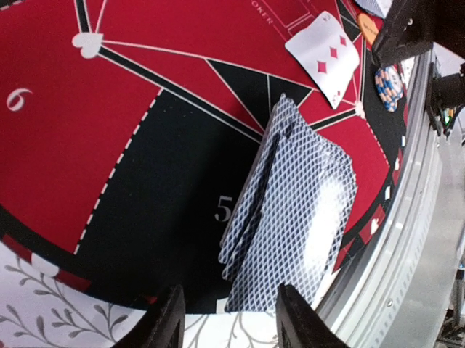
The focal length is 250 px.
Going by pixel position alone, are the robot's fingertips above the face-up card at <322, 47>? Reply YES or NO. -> NO.
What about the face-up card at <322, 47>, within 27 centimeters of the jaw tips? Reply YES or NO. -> YES.
